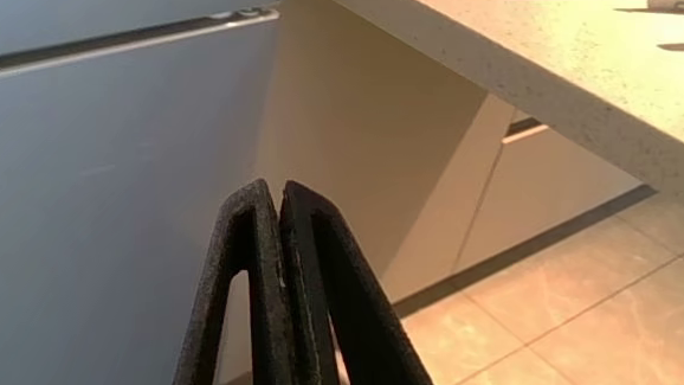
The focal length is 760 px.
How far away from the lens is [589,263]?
1.734 m

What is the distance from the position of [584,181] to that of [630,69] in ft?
3.372

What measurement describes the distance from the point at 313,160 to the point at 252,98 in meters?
0.236

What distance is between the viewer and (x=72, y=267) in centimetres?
72.2

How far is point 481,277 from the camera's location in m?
1.638

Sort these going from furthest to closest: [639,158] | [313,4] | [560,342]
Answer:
1. [560,342]
2. [313,4]
3. [639,158]

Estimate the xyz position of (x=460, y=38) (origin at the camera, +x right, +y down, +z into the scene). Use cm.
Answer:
(9.0, -12.2, 64.3)

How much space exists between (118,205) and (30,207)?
0.094 m

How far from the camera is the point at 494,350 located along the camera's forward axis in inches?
58.89

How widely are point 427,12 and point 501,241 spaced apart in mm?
947

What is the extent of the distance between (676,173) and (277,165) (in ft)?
1.635

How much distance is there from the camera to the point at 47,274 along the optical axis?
705mm

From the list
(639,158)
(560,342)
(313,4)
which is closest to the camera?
(639,158)

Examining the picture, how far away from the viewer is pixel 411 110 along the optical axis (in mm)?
1097

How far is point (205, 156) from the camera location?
77.0 centimetres

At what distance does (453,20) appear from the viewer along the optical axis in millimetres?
646

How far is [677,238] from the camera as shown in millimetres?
1834

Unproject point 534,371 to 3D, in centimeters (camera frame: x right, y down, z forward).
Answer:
(34.3, 33.0, 147.2)

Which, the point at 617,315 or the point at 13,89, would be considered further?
the point at 617,315

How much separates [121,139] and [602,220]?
1.412m

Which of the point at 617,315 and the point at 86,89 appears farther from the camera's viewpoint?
the point at 617,315

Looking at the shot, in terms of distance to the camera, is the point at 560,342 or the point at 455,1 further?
the point at 560,342

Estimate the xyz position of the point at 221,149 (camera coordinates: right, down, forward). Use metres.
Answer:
(-0.126, -0.044, 0.780)
